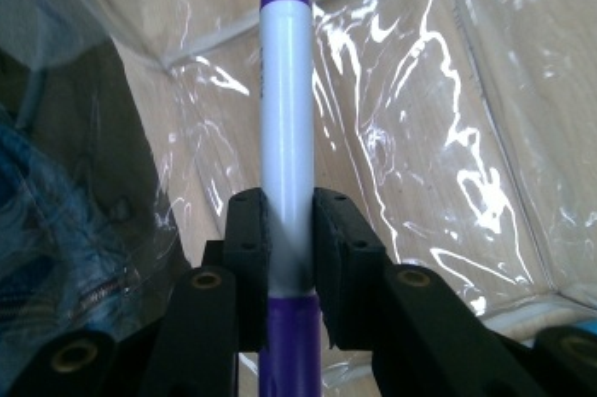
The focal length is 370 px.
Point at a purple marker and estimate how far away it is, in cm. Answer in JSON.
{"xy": [289, 362], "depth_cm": 9.7}
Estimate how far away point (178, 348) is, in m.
0.06
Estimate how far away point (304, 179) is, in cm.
11.1
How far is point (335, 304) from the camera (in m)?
0.08
